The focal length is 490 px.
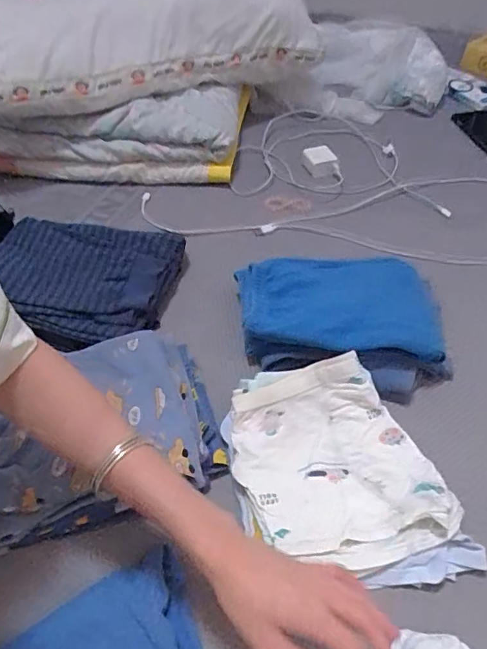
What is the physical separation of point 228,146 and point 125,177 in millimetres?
200

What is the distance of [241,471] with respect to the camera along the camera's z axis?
1.655ft

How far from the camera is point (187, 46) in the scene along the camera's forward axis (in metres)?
0.898

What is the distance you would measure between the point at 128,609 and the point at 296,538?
0.537ft

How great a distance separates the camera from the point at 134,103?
826 millimetres

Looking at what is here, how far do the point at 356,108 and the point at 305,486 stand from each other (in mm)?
837

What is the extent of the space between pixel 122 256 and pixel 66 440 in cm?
35.7

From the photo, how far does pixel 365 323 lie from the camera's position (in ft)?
1.980

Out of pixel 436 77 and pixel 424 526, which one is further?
pixel 436 77

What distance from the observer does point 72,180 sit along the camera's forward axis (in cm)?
88.1

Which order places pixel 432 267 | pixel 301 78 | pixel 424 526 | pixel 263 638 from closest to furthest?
pixel 263 638 < pixel 424 526 < pixel 432 267 < pixel 301 78

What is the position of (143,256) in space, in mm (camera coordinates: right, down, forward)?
(-140, -94, 672)

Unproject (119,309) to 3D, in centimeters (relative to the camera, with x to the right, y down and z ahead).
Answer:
(-16.1, -1.9, 62.3)

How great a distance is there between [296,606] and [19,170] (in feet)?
2.726

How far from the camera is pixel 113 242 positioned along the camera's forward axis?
27.04 inches

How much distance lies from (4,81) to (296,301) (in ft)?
1.869

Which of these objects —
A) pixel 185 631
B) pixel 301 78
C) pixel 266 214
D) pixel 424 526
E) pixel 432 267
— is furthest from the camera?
pixel 301 78

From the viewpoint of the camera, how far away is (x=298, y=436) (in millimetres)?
537

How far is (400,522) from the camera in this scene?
0.475 meters

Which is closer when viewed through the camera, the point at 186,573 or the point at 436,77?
the point at 186,573

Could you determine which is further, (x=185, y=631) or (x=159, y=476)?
(x=185, y=631)

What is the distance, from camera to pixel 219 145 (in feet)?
2.769

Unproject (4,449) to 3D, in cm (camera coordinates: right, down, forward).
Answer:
(-23.8, 12.5, 47.7)
